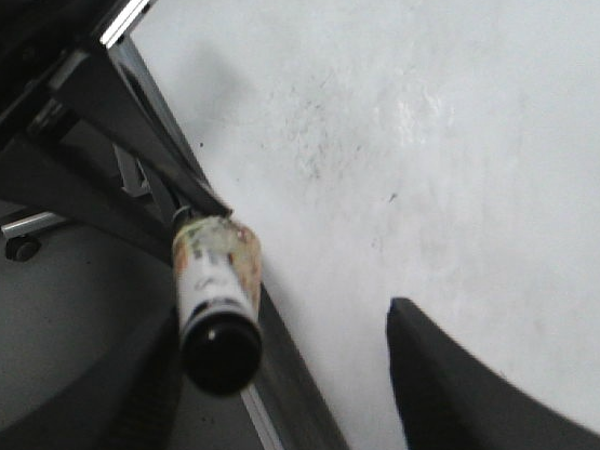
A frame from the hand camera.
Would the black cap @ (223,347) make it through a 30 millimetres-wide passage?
yes
